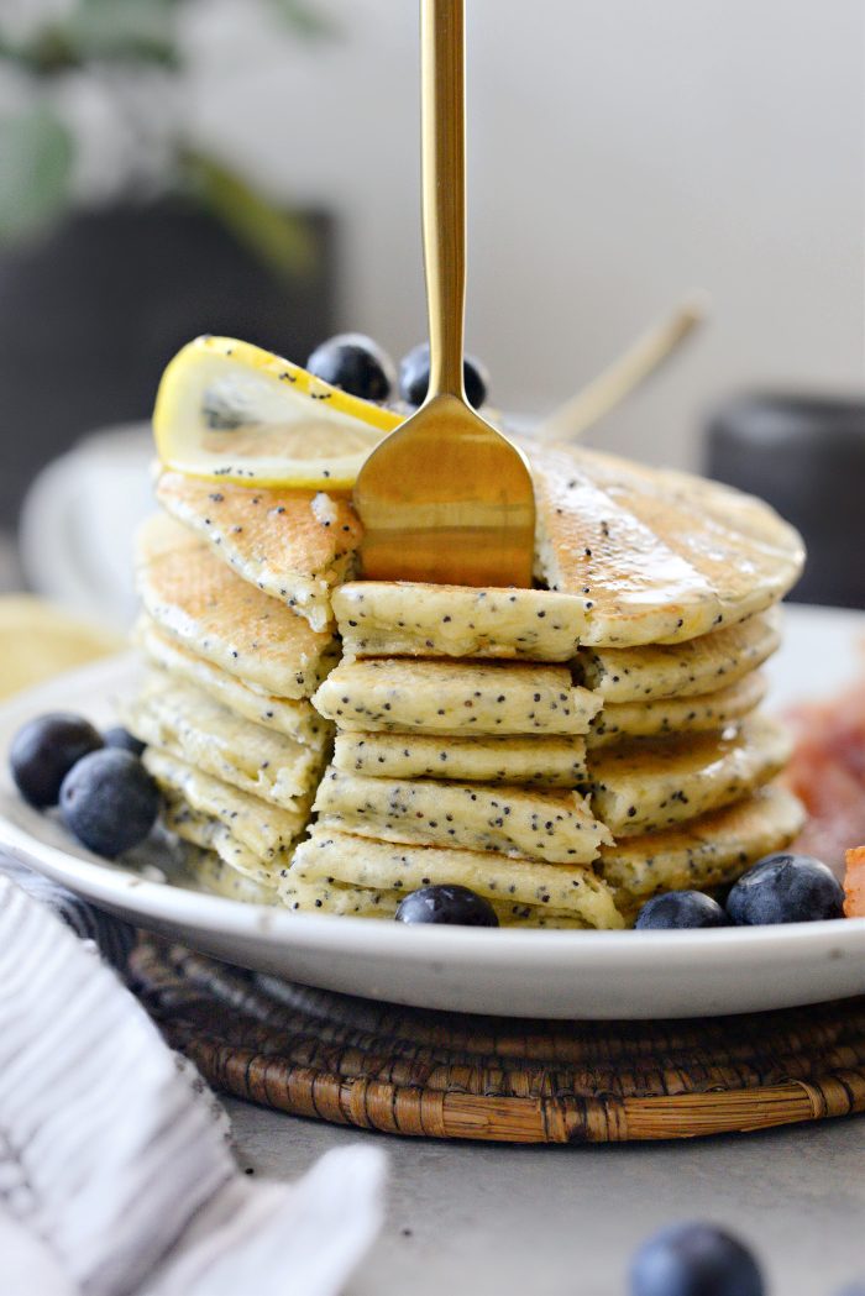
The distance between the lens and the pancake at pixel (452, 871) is 11.0 inches.
